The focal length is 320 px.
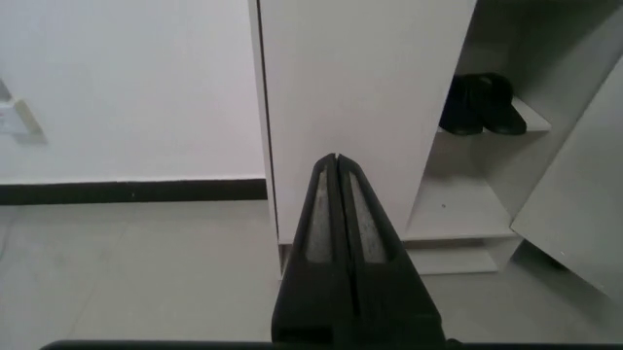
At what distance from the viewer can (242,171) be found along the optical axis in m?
0.776

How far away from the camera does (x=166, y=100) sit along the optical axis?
65.2 centimetres

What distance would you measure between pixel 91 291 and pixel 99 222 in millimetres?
189

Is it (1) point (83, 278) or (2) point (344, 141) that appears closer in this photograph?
(2) point (344, 141)

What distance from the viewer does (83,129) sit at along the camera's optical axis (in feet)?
2.246

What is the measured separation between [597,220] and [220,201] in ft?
2.437

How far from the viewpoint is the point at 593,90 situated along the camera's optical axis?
439 mm

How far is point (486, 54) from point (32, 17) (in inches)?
32.67

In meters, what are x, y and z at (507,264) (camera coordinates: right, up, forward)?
(0.437, -0.189, 0.698)

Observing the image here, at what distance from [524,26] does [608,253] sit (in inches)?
16.04

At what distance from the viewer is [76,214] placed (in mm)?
786

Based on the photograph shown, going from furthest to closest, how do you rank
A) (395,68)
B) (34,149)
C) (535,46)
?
(34,149)
(535,46)
(395,68)

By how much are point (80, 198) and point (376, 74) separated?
79.3 cm

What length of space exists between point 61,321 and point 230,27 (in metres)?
0.627

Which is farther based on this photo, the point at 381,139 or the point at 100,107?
the point at 100,107

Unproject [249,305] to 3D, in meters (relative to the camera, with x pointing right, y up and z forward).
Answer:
(-0.115, -0.245, 0.616)

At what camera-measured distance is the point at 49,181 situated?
0.765m

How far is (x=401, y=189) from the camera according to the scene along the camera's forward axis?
0.492 meters

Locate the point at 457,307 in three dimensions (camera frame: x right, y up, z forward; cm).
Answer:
(29.2, -25.4, 62.6)

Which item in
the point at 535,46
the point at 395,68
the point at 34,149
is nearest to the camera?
the point at 395,68

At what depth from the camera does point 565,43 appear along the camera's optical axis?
1.598 feet

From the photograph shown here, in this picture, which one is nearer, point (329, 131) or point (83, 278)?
point (329, 131)

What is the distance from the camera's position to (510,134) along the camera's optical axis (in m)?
0.485
